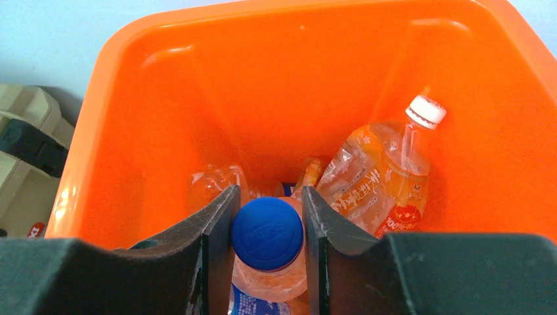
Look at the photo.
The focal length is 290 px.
the white cap seen at (424, 111) grip opening: 3.0 cm
estimated depth of the white cap seen at (424, 111): 25.4 cm
real distance the white cap seen at (424, 111) to the blue-capped bottle seen at (267, 226): 20.4 cm
larger camera distance the orange bin seen at (244, 82) or the blue-capped bottle seen at (267, 226): the orange bin
